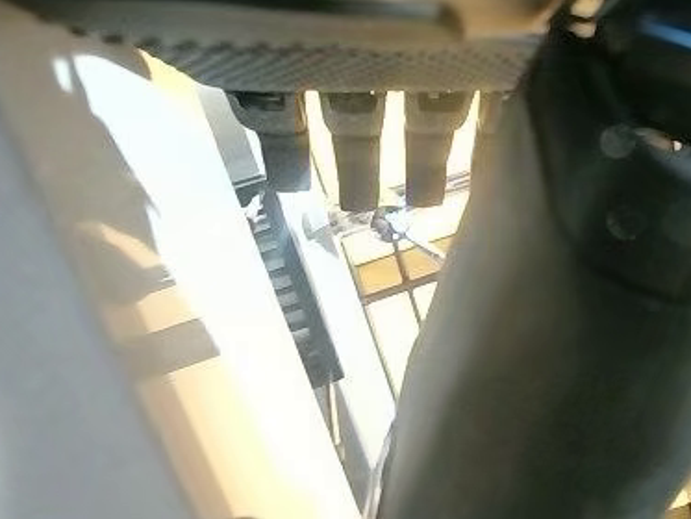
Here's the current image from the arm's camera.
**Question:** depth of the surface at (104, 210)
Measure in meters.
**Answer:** ~0.085 m

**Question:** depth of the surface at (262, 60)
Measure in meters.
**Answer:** ~0.075 m

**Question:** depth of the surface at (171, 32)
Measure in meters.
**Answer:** ~0.066 m

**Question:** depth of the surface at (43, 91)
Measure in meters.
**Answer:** ~0.077 m

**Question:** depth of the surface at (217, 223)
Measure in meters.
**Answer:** ~0.125 m

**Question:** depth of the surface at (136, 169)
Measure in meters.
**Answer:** ~0.097 m

